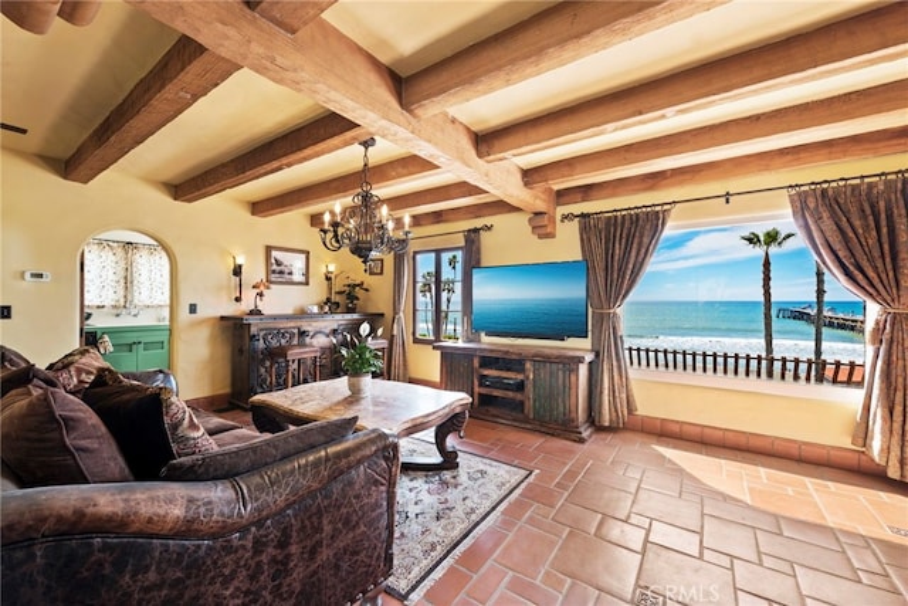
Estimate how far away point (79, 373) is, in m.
1.999
